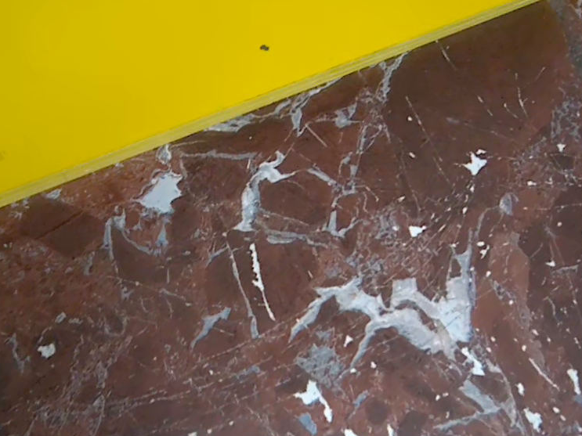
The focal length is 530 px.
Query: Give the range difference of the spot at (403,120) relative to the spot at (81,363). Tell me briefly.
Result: The difference in camera distance, the spot at (403,120) minus the spot at (81,363), is 88 mm.
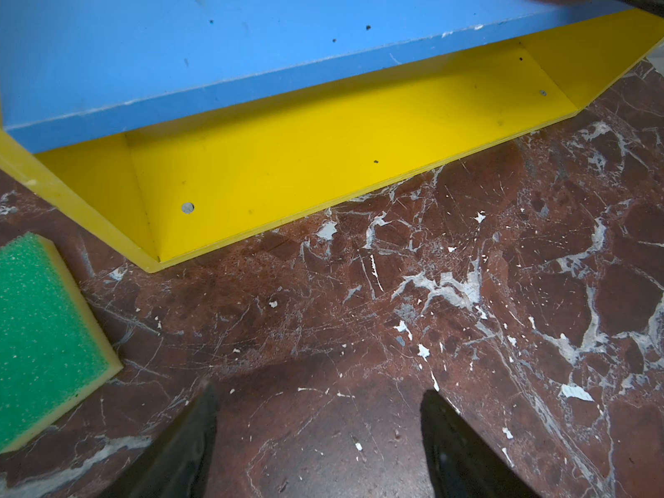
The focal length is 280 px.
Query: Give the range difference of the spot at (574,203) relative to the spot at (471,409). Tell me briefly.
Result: The difference in camera distance, the spot at (574,203) minus the spot at (471,409), is 94 mm.
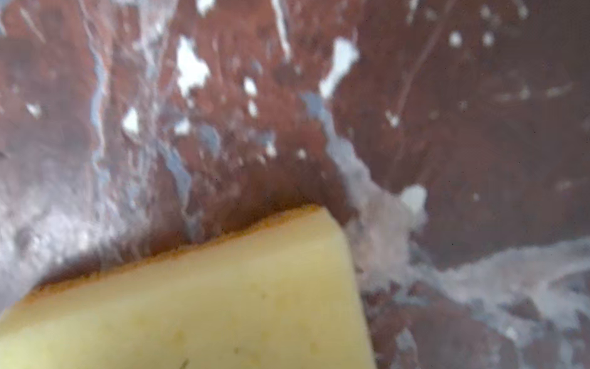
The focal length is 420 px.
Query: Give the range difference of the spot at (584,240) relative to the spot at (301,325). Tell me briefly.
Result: The difference in camera distance, the spot at (584,240) minus the spot at (301,325), is 26 mm.
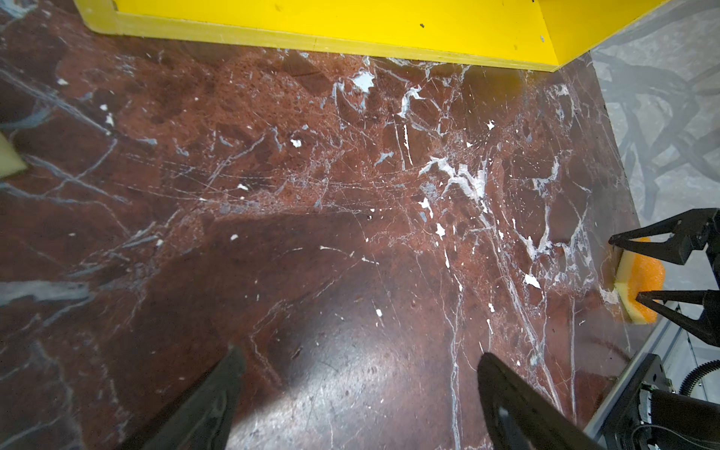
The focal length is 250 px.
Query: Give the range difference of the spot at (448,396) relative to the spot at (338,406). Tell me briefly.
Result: The difference in camera distance, the spot at (448,396) minus the spot at (338,406), is 39 mm.
